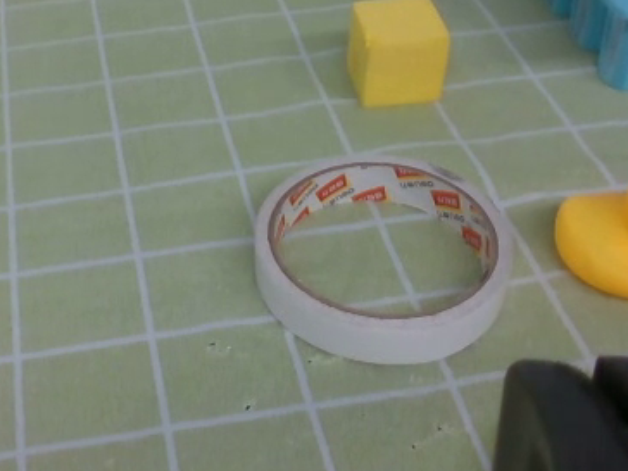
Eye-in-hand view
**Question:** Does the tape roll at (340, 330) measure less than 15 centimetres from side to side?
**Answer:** Yes.

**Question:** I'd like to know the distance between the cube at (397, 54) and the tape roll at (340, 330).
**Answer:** 15.9 centimetres.

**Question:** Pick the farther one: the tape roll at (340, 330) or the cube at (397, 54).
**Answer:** The cube.

